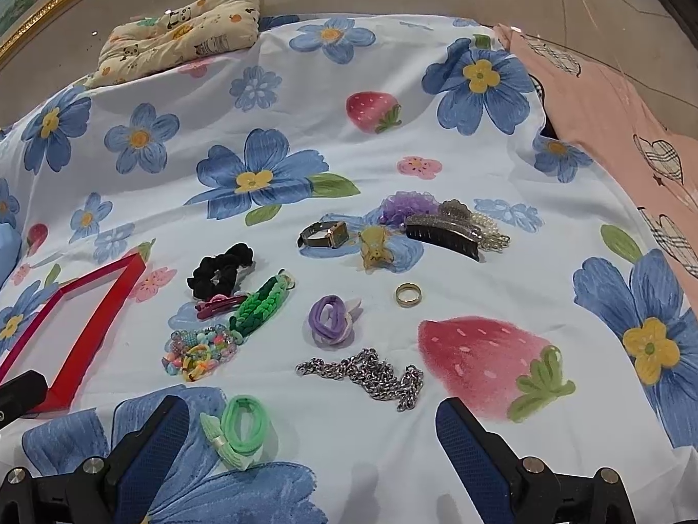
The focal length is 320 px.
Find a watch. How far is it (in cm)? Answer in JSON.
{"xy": [327, 234], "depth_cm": 35.5}
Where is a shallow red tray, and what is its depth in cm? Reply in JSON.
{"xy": [82, 352], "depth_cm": 27.6}
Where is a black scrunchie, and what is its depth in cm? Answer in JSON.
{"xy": [221, 270], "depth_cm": 33.4}
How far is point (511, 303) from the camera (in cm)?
23.1
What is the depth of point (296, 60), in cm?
50.4
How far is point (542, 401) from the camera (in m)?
0.156
